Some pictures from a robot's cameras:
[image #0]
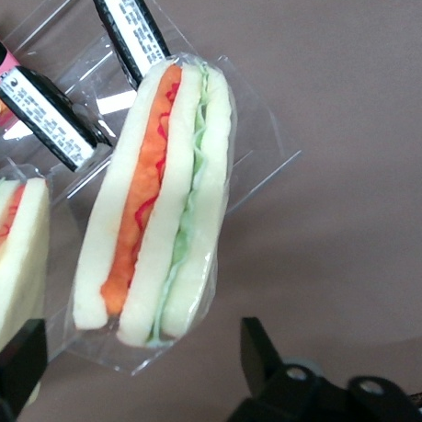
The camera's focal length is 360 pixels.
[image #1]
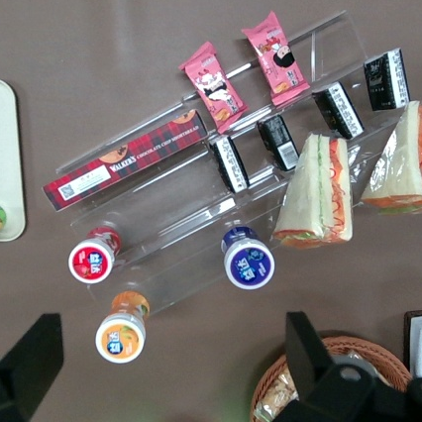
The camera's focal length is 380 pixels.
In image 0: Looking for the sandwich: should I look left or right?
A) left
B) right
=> A) left
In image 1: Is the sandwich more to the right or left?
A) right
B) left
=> A) right
